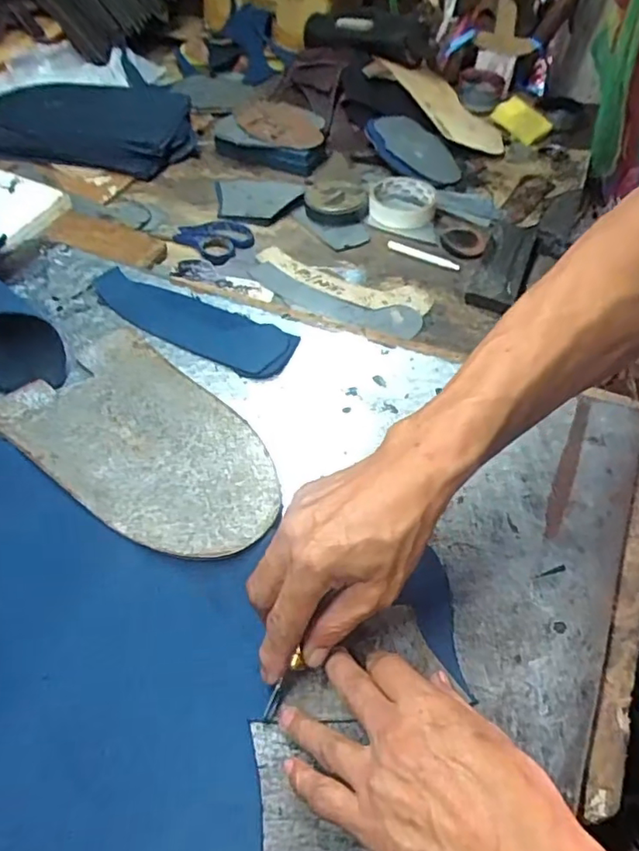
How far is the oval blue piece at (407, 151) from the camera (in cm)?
83.4
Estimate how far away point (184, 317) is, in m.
0.566
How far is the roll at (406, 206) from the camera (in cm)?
73.3
